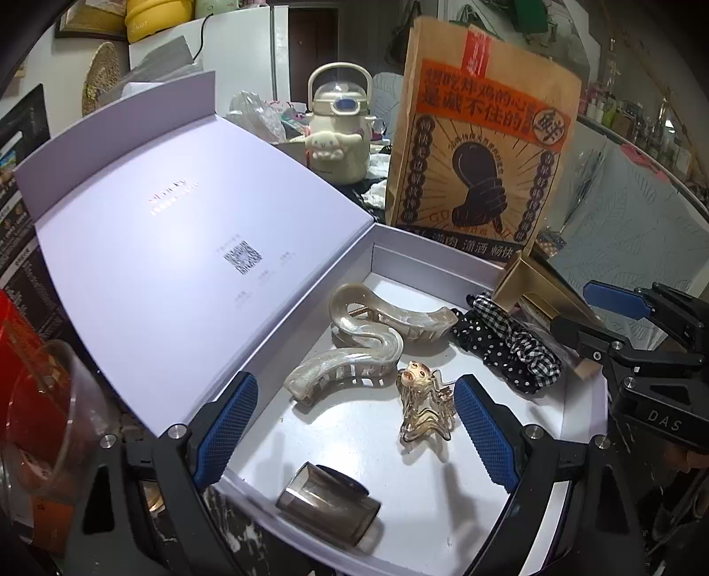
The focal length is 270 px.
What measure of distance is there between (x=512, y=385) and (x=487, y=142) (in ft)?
0.64

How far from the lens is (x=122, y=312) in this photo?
0.11 meters

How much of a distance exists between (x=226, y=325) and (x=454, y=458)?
0.539 ft

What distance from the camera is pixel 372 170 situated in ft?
1.45

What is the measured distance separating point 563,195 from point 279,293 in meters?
1.70

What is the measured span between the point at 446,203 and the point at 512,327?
0.12 meters

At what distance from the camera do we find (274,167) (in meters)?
0.21

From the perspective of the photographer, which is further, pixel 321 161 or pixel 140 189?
pixel 321 161

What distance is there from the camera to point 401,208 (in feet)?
0.73

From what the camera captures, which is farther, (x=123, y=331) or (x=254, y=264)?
(x=254, y=264)

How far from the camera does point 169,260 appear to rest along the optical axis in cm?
13.8

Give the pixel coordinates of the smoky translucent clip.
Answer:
[328, 503]

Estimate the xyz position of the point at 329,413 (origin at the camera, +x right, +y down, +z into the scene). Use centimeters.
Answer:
(-1.6, 7.6, 17.1)

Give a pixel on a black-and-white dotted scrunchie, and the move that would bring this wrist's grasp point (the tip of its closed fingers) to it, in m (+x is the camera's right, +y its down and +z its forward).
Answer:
(505, 346), offset (0.115, 0.000, 0.050)

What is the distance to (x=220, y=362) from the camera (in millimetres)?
128

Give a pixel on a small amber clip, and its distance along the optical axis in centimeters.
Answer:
(423, 408), 15.2 centimeters

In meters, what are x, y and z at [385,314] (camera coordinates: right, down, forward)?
(0.022, 0.010, 0.184)

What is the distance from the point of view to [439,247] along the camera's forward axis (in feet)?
0.69

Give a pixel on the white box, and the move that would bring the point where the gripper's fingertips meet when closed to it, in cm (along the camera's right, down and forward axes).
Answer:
(443, 264), offset (7.6, -6.5, 8.8)

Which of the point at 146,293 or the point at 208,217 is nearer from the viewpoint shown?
the point at 146,293

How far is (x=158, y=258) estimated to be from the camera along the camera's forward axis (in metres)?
0.14
